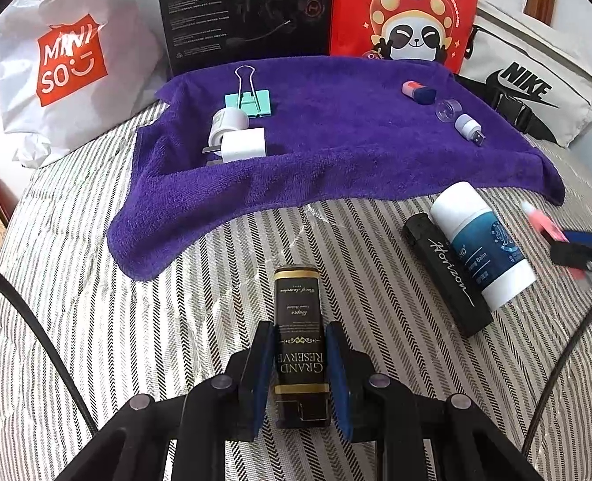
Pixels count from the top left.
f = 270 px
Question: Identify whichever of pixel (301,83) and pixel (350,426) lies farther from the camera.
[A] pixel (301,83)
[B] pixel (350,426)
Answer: [A]

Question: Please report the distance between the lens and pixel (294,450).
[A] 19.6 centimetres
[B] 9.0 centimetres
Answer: [B]

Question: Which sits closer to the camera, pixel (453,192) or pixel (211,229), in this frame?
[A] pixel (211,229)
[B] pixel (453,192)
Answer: [B]

